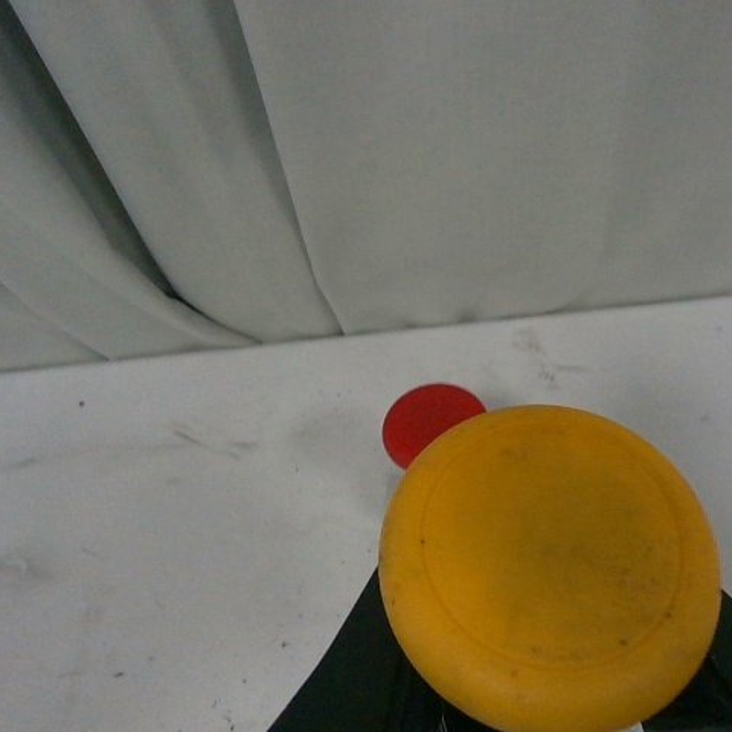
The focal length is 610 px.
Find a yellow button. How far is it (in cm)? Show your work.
Position in the image: (548, 568)
Edge pixels: (380, 568), (717, 568)
Span in pixels = 717 - 380 = 337 px
Physical span ~ 3.7 cm
Depth = focal length * physical span / span in pixels = 610 * 3.7 / 337 = 6.7 cm
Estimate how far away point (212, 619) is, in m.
0.253
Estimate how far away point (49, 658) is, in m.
0.250
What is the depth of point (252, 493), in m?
0.288
